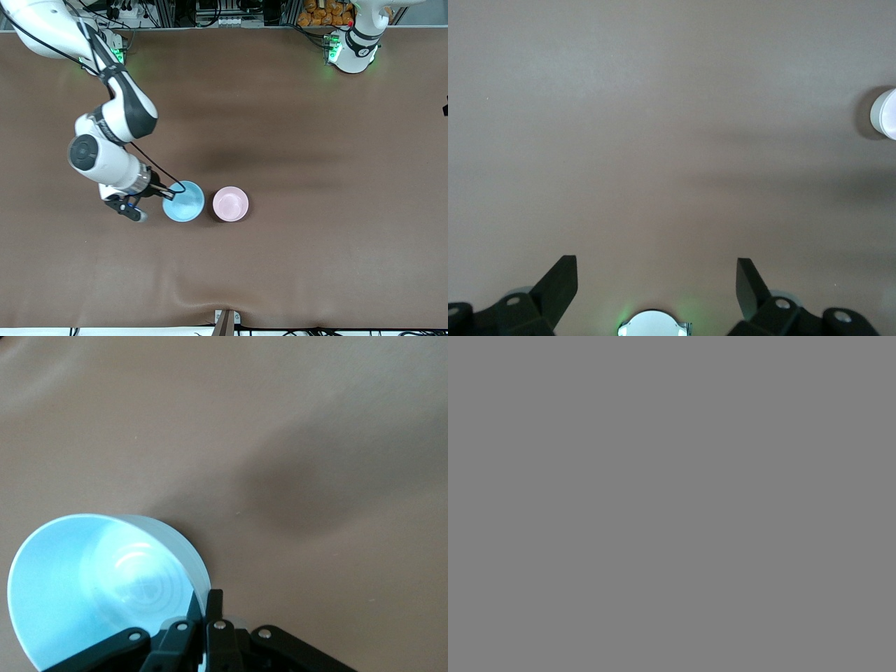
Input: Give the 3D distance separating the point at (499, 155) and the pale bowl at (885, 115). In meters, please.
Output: 0.839m
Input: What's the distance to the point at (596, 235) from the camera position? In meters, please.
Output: 0.664m
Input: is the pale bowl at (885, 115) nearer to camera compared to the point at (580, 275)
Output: Yes
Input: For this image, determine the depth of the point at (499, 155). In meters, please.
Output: 0.611m
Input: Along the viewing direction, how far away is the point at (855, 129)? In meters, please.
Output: 0.608m
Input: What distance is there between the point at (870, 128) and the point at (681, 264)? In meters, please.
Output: 0.547m
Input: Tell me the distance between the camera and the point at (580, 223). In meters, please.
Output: 0.655m
